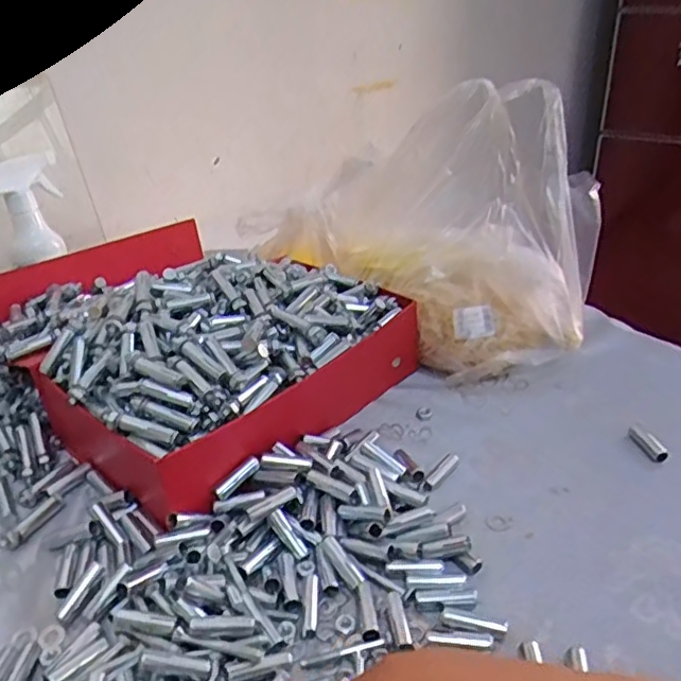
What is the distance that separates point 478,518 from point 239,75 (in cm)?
75.2

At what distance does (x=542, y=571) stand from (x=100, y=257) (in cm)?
57.0

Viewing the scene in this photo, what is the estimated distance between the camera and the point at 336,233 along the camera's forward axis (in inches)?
28.52

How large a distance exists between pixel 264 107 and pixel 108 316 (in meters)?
0.600

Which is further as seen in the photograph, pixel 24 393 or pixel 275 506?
pixel 24 393

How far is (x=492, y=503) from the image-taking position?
0.489 m

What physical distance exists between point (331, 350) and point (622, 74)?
6.860ft

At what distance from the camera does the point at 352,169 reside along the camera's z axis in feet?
2.196

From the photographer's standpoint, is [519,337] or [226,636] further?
[519,337]

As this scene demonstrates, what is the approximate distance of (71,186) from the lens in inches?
31.53

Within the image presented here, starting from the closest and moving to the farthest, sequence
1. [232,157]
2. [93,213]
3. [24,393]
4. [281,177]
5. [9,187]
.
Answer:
1. [24,393]
2. [9,187]
3. [93,213]
4. [232,157]
5. [281,177]

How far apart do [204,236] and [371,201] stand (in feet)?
1.308

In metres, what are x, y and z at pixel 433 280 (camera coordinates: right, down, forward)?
(0.090, -0.058, 0.618)

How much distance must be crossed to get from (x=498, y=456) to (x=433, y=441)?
5.6cm

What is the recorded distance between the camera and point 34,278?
0.696m

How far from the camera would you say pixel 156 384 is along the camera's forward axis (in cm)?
47.0

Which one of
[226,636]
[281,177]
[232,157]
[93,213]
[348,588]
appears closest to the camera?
[226,636]

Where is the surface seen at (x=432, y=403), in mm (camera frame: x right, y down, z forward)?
(86, 59, 597)

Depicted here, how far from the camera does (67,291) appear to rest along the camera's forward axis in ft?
2.294

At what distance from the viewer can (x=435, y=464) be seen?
53.3 cm

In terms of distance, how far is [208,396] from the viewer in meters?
0.473

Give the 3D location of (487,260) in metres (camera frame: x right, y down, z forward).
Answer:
(0.143, -0.078, 0.621)

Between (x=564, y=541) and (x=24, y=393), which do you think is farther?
(x=24, y=393)
